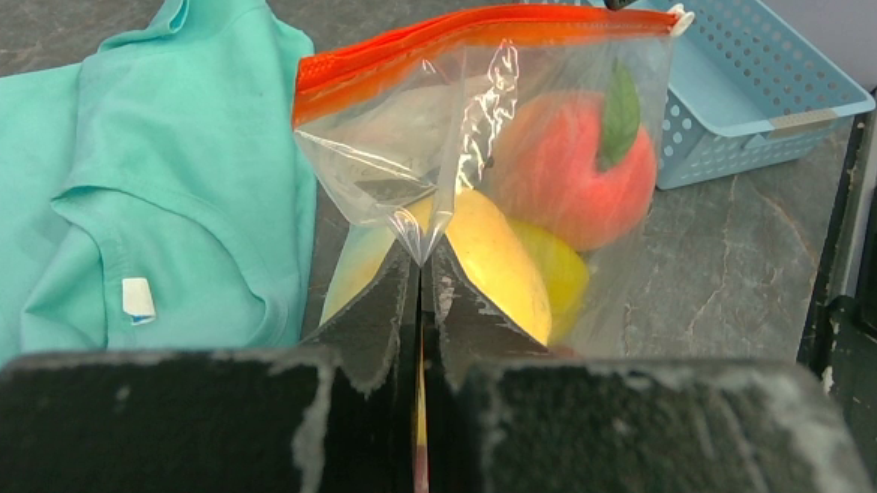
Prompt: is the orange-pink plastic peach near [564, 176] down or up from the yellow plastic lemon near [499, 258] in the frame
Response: Up

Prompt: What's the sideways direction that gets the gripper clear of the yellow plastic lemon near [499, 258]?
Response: Left

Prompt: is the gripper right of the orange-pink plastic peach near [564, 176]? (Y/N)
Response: N

